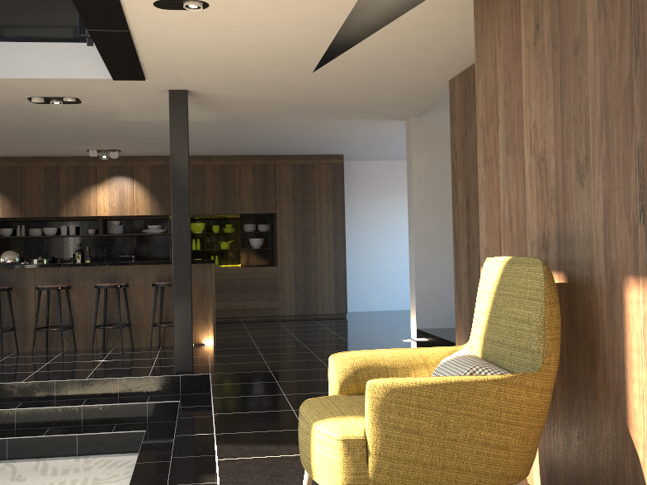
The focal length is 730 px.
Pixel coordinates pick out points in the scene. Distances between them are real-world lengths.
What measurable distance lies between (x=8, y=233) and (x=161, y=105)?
18.2 ft

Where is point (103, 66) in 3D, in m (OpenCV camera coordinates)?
(-1.95, -1.56, 6.39)

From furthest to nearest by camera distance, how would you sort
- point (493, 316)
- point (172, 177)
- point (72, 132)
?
point (72, 132) > point (172, 177) > point (493, 316)

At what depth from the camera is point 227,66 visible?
6100mm

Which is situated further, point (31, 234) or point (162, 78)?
point (31, 234)

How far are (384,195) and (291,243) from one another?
2177 millimetres

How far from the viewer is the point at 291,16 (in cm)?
485

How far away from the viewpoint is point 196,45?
5.45 m

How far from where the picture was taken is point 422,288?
8.86 m

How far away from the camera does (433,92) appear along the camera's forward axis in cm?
744

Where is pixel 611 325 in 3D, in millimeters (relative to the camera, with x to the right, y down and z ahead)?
(1084, 312, 2807)

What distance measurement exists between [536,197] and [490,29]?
103 cm

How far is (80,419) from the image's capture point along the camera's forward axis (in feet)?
20.8

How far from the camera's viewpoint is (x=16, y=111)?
25.4 feet

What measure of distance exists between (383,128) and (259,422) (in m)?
5.57

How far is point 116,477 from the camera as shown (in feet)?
17.9

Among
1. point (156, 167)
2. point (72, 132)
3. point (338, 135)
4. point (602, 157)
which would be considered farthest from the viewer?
point (156, 167)

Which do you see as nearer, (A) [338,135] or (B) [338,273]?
(A) [338,135]

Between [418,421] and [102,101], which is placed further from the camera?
[102,101]

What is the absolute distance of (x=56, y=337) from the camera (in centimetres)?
862

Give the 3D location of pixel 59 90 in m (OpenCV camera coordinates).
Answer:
(-2.48, -1.43, 6.78)

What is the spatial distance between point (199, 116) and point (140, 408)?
350 cm

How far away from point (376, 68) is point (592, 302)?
3883 millimetres
